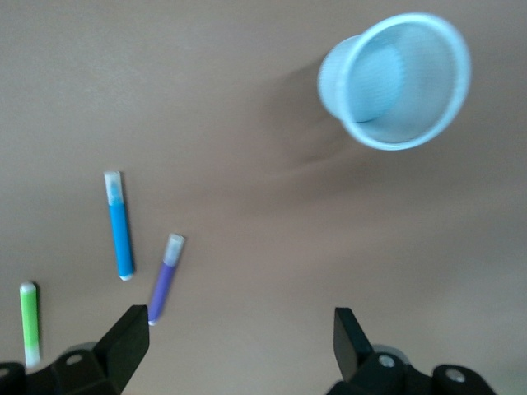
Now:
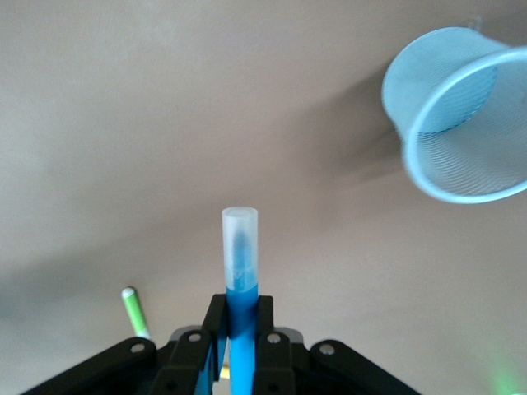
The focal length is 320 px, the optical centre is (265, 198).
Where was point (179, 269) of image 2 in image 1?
[99, 258]
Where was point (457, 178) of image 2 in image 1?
[377, 135]
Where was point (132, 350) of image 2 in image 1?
on the gripper
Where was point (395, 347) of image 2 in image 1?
[321, 366]
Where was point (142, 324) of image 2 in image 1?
[34, 336]
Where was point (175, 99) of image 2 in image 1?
[132, 61]
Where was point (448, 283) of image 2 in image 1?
[371, 284]
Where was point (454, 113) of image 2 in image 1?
[375, 106]
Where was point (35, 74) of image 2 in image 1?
out of view
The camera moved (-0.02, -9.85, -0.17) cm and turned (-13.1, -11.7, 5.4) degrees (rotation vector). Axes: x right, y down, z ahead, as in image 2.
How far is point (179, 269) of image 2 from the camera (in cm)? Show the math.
Match in image 1: (99, 258)
Lens distortion: small
With the camera's turn undone = (99, 258) rotated by (13.1, 11.7, -5.4) degrees = (180, 193)
Shift in y = 193 - 269 = -76 px
Pixels from centre = 193 - 198 = -5 px
Depth = (focal length * move down - pixels from centre * move ahead) / shift = (320 * (-9.85) - (-5) * (-0.17)) / (-76) = (-3152 - 0.85) / (-76) = -3152.85 / (-76) = 41.5 cm
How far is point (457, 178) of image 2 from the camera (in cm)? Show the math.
Match in image 1: (377, 135)
Lens distortion: small
With the camera's turn undone = (377, 135) rotated by (13.1, 11.7, -5.4) degrees = (459, 26)
Shift in y = 26 - 178 = -152 px
Pixels from centre = 26 - 198 = -172 px
Depth = (focal length * move down - pixels from centre * move ahead) / shift = (320 * (-9.85) - (-172) * (-0.17)) / (-152) = (-3152 - 29.24) / (-152) = -3181.24 / (-152) = 20.9 cm
